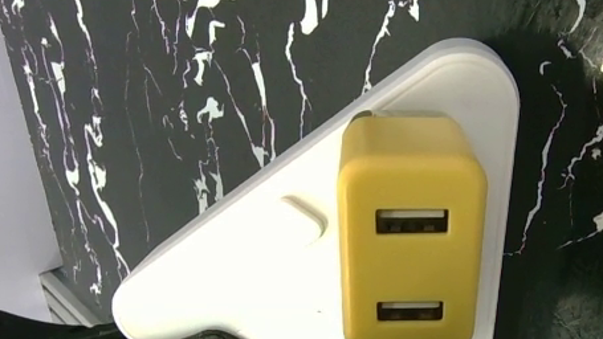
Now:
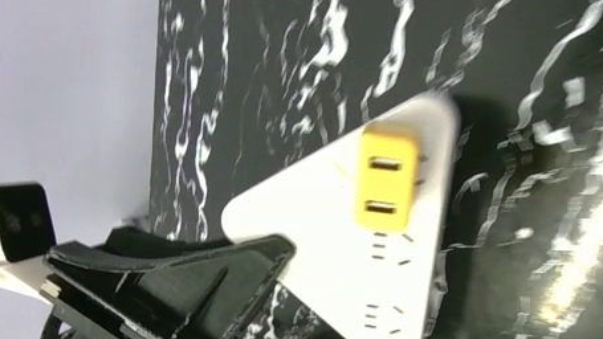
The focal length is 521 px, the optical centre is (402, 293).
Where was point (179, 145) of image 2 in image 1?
[69, 170]
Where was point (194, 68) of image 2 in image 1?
[54, 61]
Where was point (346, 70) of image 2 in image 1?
[249, 8]
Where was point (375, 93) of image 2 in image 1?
[302, 31]
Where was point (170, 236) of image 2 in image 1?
[93, 288]
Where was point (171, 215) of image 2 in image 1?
[87, 261]
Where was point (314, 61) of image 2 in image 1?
[201, 7]
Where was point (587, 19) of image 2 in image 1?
out of view
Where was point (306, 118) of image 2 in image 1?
[212, 99]
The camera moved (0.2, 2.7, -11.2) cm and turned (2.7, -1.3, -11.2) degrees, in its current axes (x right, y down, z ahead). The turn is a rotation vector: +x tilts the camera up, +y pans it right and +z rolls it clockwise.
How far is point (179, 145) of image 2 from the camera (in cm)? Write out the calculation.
Match in image 1: (69, 170)
Lens distortion: small
Without the rotation = (69, 170) rotated by (-2.7, 1.3, 11.2) degrees = (116, 138)
Parallax in x = 116 - 179 = -63 px
Pixels from centre = 116 - 402 = -286 px
Depth = (focal length × move right - pixels from centre × move ahead) / parallax = (521 × 0.2 - (-286) × (-11.2)) / (-63) = (104.2 - 3203.2) / (-63) = -3099 / (-63) = 49.2 cm
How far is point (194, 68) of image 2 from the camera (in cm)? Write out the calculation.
Match in image 1: (54, 61)
Lens distortion: small
Without the rotation = (54, 61) rotated by (-2.7, 1.3, 11.2) degrees = (125, 33)
Parallax in x = 125 - 194 = -69 px
Pixels from centre = 125 - 402 = -277 px
Depth = (focal length × move right - pixels from centre × move ahead) / parallax = (521 × 0.2 - (-277) × (-11.2)) / (-69) = (104.2 - 3102.4) / (-69) = -2998.2 / (-69) = 43.5 cm
